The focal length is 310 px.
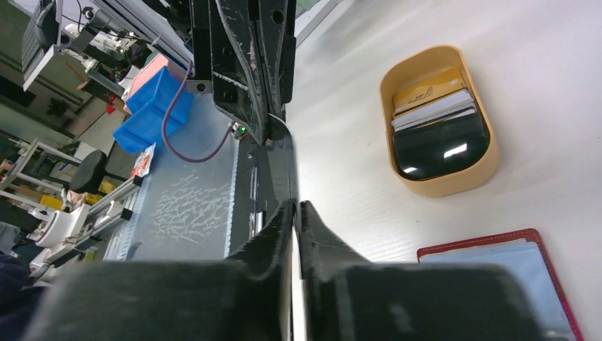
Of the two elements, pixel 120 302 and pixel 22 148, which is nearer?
pixel 120 302

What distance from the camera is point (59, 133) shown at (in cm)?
429.4

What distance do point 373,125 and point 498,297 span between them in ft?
1.376

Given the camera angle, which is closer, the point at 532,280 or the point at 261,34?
the point at 261,34

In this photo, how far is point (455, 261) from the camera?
0.917ft

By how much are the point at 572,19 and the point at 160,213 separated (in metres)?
0.760

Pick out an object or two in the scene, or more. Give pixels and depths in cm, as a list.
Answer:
- oval tan tray (440, 186): 30.2 cm

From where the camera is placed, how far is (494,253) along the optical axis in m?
0.263

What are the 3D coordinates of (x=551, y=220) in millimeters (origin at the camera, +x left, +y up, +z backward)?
(-213, -41, -256)

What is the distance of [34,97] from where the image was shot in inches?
162.30

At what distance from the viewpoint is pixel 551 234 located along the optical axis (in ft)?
0.826

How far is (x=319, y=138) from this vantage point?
19.36 inches

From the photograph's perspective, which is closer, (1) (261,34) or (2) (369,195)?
(1) (261,34)

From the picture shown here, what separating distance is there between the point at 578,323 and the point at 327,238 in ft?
0.800

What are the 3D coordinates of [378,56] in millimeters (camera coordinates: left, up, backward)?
(-130, 188, -501)

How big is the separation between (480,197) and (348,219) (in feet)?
0.480

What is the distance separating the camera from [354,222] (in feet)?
1.231

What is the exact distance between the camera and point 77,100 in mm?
4417
